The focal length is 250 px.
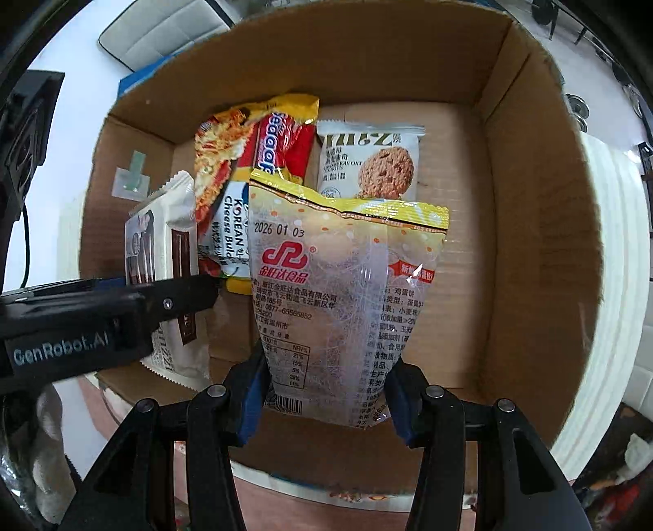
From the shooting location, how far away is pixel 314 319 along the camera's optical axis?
91 mm

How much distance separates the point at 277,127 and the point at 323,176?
55 millimetres

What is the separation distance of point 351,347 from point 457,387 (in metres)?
0.157

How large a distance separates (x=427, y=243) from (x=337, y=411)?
0.269 ft

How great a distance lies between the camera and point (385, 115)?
181 mm

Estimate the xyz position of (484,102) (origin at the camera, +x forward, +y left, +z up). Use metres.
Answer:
(0.138, -0.127, 0.141)

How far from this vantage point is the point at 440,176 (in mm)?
175

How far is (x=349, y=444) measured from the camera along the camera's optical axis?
12.3 centimetres

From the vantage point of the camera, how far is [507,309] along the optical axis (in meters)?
0.146

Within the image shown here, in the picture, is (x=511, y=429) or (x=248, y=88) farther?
(x=248, y=88)

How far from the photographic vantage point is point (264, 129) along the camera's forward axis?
167 millimetres

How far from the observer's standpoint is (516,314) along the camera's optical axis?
0.132 meters

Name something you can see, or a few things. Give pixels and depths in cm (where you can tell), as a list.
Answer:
- noodle pack [249,163]: 16.9 cm
- Franzzi pack [163,244]
- box [543,244]: 10.2 cm

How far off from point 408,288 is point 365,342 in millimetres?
26

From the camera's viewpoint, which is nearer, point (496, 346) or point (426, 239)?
point (426, 239)

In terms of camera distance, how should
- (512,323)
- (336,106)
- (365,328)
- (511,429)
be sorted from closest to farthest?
1. (511,429)
2. (365,328)
3. (512,323)
4. (336,106)

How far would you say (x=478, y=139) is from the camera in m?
0.162

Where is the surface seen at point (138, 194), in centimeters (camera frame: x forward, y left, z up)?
(20.0, 20.1, 8.5)
